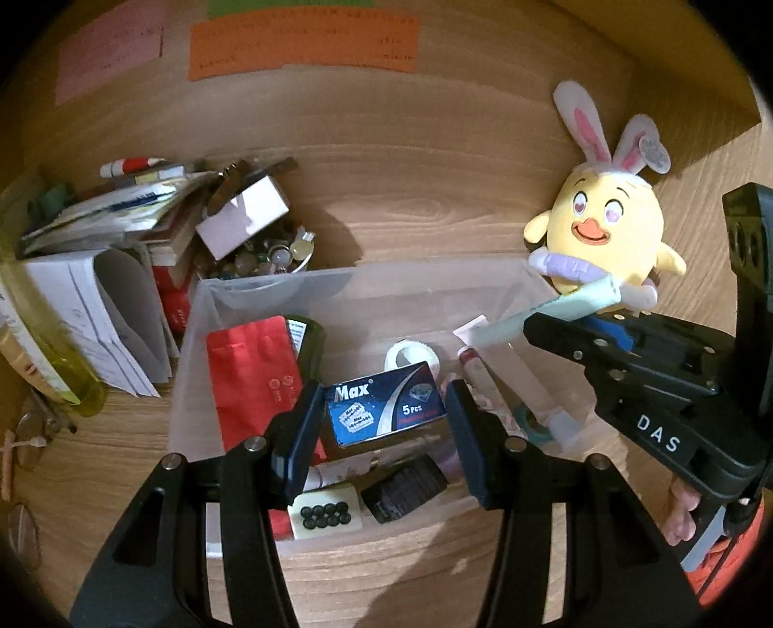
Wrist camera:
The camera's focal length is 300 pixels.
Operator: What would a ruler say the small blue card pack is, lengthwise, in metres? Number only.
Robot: 0.047
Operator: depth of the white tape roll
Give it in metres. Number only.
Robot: 0.215
